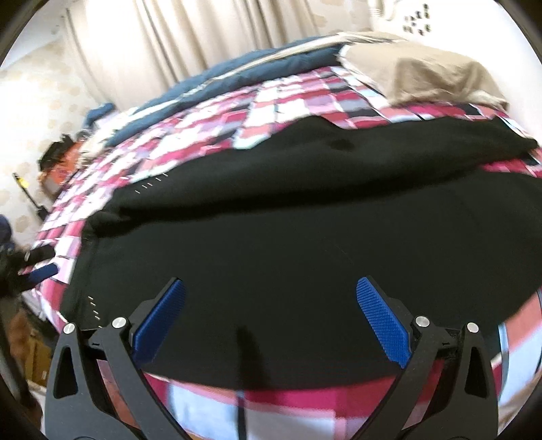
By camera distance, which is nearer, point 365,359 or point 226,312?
point 365,359

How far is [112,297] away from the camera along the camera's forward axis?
174 mm

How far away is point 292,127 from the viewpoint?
0.256 meters

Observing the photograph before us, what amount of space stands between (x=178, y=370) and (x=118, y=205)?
0.773ft

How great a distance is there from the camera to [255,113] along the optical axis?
44.5 cm

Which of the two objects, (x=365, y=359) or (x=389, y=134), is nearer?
(x=365, y=359)

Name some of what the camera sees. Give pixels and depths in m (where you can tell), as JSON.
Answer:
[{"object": "pants", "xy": [305, 237], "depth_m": 0.168}, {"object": "beige pillow", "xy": [433, 74]}]

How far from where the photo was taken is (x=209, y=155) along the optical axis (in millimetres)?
303

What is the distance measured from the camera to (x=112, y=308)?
16.4 centimetres

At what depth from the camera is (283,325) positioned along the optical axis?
0.127 metres

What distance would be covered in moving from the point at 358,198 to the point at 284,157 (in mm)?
82

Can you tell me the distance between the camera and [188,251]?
0.624 feet

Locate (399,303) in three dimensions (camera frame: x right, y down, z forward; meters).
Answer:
(0.058, 0.039, 0.076)

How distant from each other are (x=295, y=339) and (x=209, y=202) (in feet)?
0.507

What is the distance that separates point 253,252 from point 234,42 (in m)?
1.639

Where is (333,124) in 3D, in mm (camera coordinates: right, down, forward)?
(83, -126, 253)

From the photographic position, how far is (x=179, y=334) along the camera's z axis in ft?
0.450

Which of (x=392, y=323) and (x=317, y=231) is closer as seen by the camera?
(x=392, y=323)
